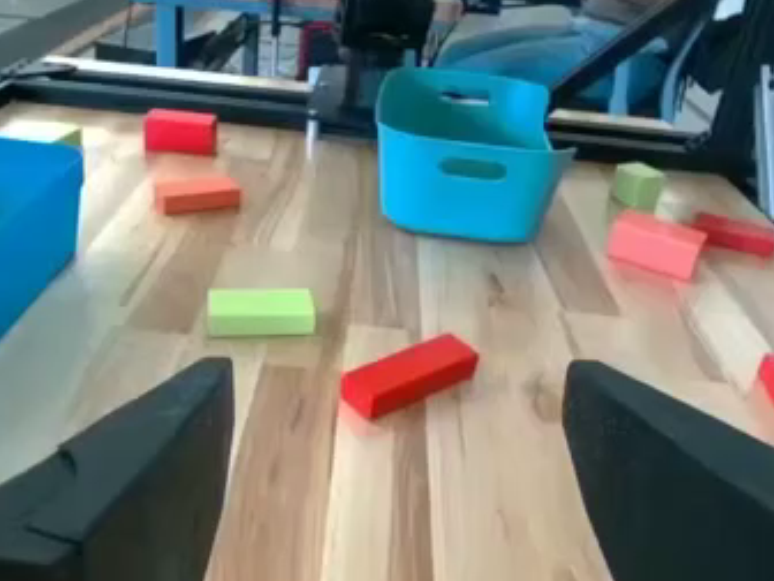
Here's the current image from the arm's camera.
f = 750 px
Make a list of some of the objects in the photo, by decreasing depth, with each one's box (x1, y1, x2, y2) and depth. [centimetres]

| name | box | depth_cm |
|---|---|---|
| red block | [145, 108, 217, 154] | 66.0 |
| light green block | [613, 164, 666, 212] | 64.1 |
| orange block | [154, 175, 242, 214] | 55.5 |
| red block | [608, 210, 707, 281] | 54.2 |
| blue plastic bin | [378, 69, 574, 242] | 51.9 |
| light green block | [207, 288, 316, 337] | 42.3 |
| red block | [341, 334, 479, 420] | 37.8 |

